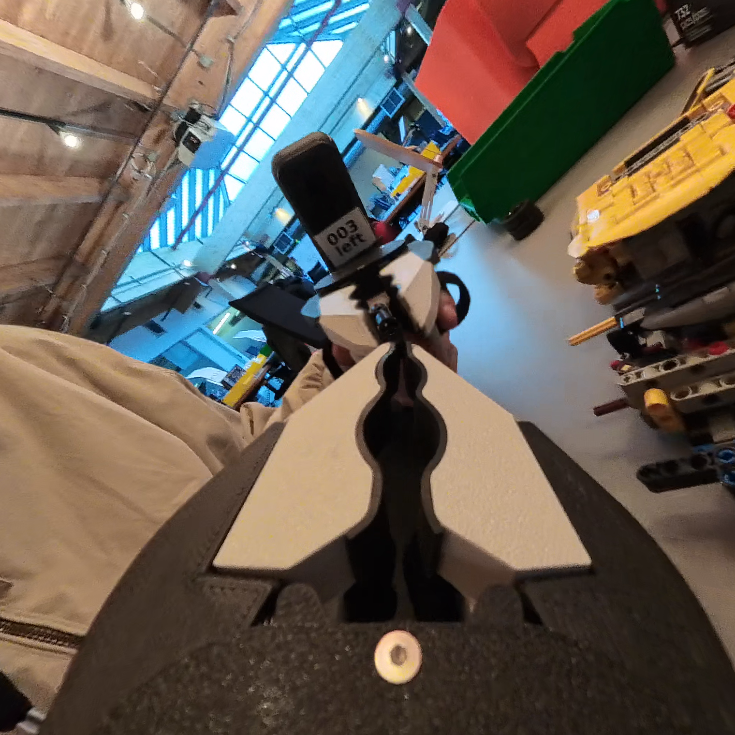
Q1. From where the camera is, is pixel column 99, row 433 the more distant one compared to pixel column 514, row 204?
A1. No

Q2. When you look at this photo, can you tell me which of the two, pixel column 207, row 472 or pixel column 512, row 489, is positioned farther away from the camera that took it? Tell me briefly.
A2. pixel column 207, row 472

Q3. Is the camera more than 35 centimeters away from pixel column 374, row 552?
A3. No

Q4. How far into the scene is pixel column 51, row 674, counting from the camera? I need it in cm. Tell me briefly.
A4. Estimated at 22 centimeters.

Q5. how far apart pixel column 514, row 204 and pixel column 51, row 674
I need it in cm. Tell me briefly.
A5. approx 63 centimeters

